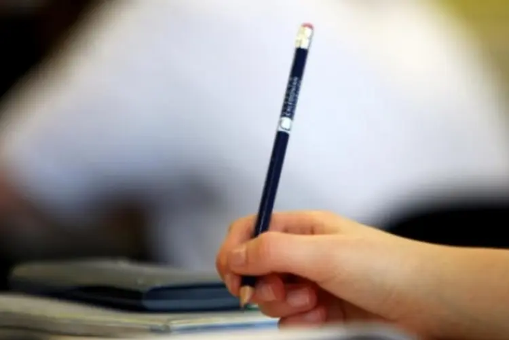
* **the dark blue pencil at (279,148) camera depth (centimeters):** 76
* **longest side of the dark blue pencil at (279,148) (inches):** 7
